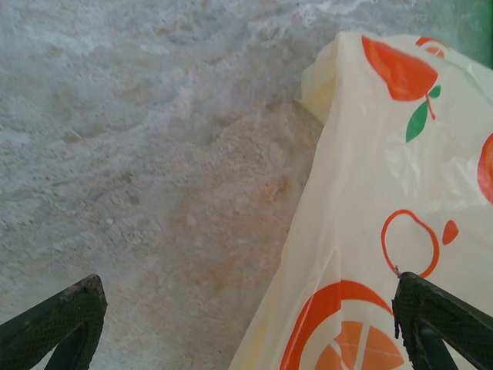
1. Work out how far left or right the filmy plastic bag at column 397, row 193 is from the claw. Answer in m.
Probably 0.071 meters right.
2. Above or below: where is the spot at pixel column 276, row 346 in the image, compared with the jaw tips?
The spot at pixel column 276, row 346 appears below the jaw tips in the image.
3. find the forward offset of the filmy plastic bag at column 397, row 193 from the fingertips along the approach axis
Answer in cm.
5.7 centimeters forward.
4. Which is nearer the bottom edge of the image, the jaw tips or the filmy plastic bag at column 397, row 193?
The jaw tips are closer to the bottom edge than the filmy plastic bag at column 397, row 193.
